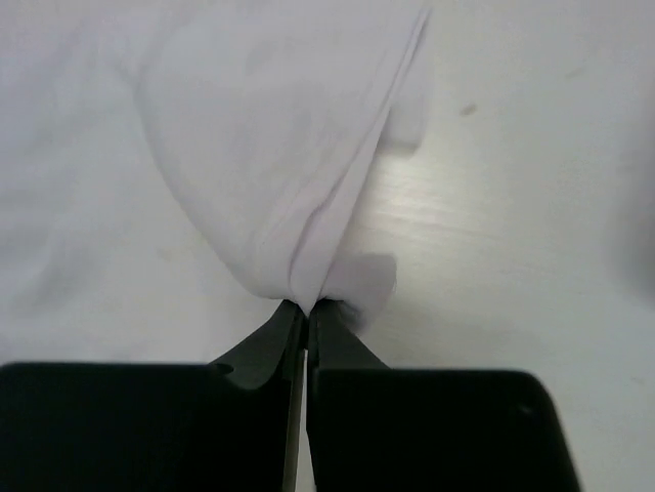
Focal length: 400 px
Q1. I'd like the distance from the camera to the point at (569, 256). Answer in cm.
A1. 28.1 cm

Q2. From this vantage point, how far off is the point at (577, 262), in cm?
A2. 28.1 cm

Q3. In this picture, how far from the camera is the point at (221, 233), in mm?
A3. 296 mm

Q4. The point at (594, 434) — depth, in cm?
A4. 27.8 cm

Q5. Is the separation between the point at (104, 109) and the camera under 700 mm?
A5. yes

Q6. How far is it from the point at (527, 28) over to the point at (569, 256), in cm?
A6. 16.7 cm

